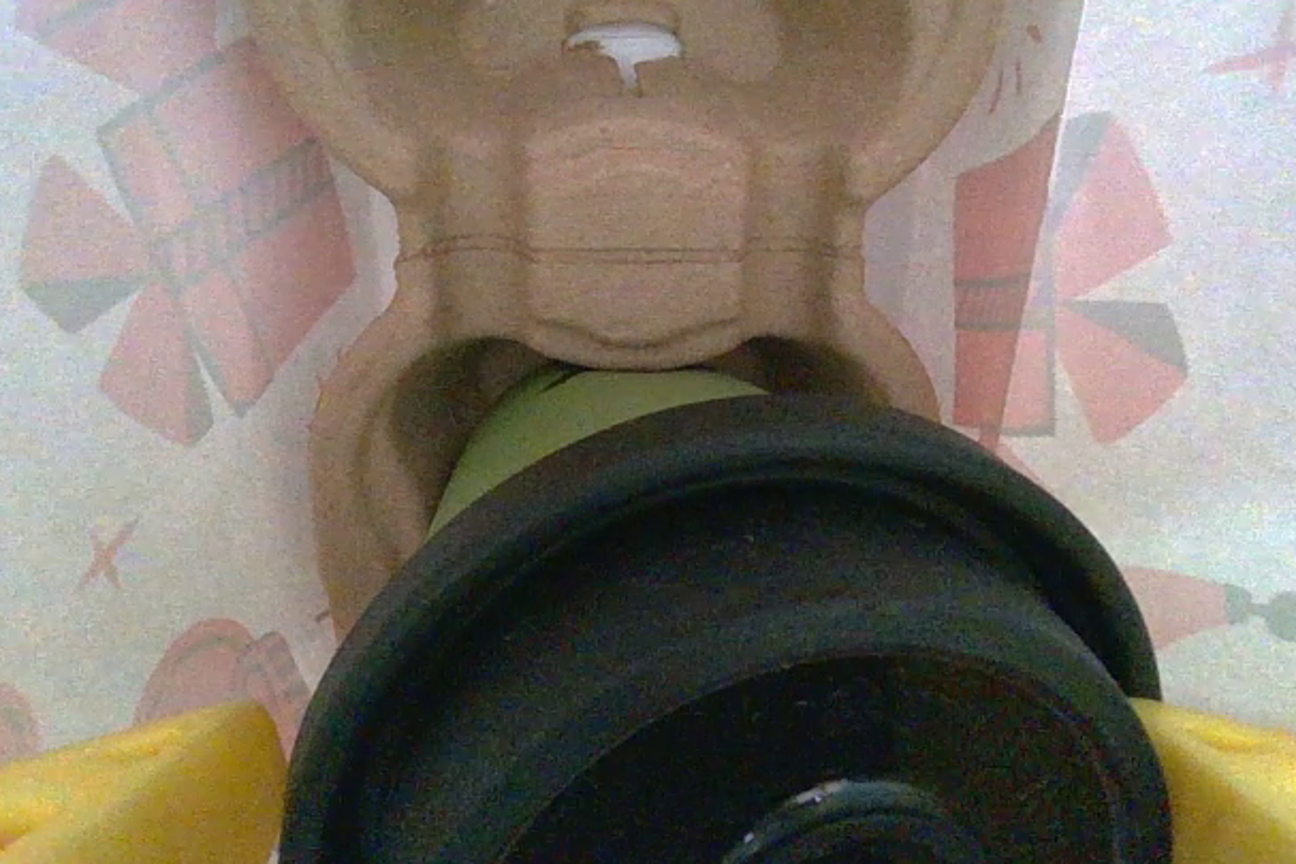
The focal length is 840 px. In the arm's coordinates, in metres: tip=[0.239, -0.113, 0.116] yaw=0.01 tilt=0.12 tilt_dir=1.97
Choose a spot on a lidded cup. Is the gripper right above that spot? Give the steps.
Lidded cup: at (726, 626)
Going straight down, the gripper lands at: (677, 744)
Offset right in the image ≈ 0.005 m
Offset up in the image ≈ 0.028 m
Image right, in the arm's axes = (cos(yaw), sin(yaw)) = (cos(0.01), sin(0.01)) = (1.000, 0.010)
Image up, in the arm's axes = (-sin(yaw), cos(yaw)) = (-0.010, 1.000)
Move = offset right * image right + offset up * image up = 0.005 * (1.000, 0.010) + 0.028 * (-0.010, 1.000) = (0.005, 0.028) m
Goal = tip + move = (0.239, -0.113) + (0.005, 0.028) = (0.244, -0.085) m
Length of the move = sqrt(0.005^2 + 0.028^2) = 0.028 m
Lined up (within 0.02 m)? 0.028 >= 0.02, so no
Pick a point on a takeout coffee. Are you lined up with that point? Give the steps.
Takeout coffee: at (726, 668)
Going straight down, the gripper lands at: (677, 744)
Offset right in the image ≈ 0.005 m
Offset up in the image ≈ 0.025 m
Image right, in the arm's axes = (cos(yaw), sin(yaw)) = (cos(0.01), sin(0.01)) = (1.000, 0.010)
Image up, in the arm's axes = (-sin(yaw), cos(yaw)) = (-0.010, 1.000)
Move = offset right * image right + offset up * image up = 0.005 * (1.000, 0.010) + 0.025 * (-0.010, 1.000) = (0.005, 0.025) m
Goal = tip + move = (0.239, -0.113) + (0.005, 0.025) = (0.244, -0.088) m
Length of the move = sqrt(0.005^2 + 0.025^2) = 0.025 m
Lined up (within 0.02 m)? 0.025 >= 0.02, so no
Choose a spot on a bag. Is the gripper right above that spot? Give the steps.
Bag: at (1239, 348)
Going straight down, the gripper lands at: (677, 744)
Offset right in the image ≈ 0.112 m
Offset up in the image ≈ 0.021 m
Image right, in the arm's axes = (cos(yaw), sin(yaw)) = (cos(0.01), sin(0.01)) = (1.000, 0.010)
Image up, in the arm's axes = (-sin(yaw), cos(yaw)) = (-0.010, 1.000)
Move = offset right * image right + offset up * image up = 0.112 * (1.000, 0.010) + 0.021 * (-0.010, 1.000) = (0.112, 0.022) m
Goal = tip + move = (0.239, -0.113) + (0.112, 0.022) = (0.351, -0.091) m
Length of the move = sqrt(0.112^2 + 0.022^2) = 0.114 m
Lined up (within 0.02 m)? 0.114 >= 0.02, so no
